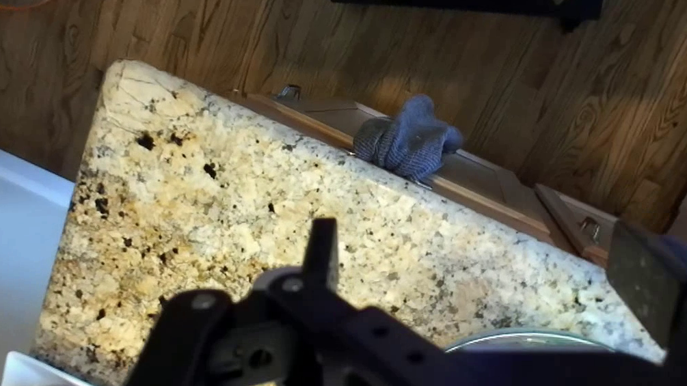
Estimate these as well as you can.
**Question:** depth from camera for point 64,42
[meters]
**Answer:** 1.64

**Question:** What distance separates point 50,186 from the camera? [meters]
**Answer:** 1.64

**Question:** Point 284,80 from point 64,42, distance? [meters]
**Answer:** 0.72

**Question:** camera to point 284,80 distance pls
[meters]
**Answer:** 1.50

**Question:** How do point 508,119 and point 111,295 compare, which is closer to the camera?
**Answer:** point 111,295

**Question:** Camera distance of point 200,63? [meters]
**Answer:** 1.55

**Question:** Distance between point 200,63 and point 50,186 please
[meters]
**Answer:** 0.61

